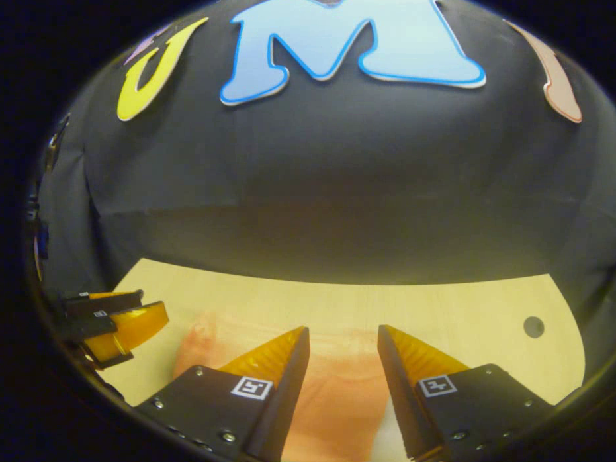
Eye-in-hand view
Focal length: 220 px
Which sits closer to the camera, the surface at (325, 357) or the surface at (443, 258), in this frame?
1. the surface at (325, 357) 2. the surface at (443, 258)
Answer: 1
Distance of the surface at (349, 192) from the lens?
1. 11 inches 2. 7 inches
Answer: 1
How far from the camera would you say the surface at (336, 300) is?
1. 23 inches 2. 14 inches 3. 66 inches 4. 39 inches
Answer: 2
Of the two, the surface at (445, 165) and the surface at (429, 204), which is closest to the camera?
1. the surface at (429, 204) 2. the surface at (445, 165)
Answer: 2
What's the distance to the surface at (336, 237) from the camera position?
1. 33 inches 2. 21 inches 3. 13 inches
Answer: 3
